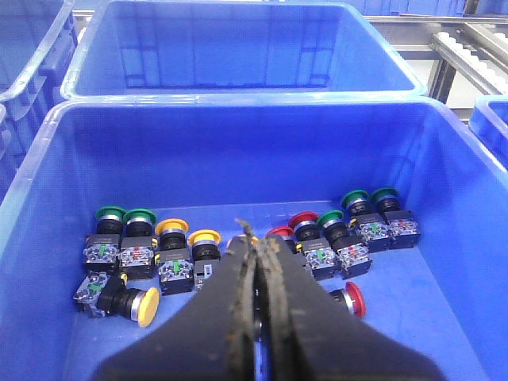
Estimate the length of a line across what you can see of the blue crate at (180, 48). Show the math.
Physical span ≈ 42.6 cm
Edge pixels: (77, 48), (397, 53)
Span in pixels = sqrt((397 - 77)^2 + (53 - 48)^2) = 320 px
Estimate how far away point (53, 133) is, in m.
0.358
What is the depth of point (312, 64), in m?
0.746
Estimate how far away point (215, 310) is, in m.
0.073
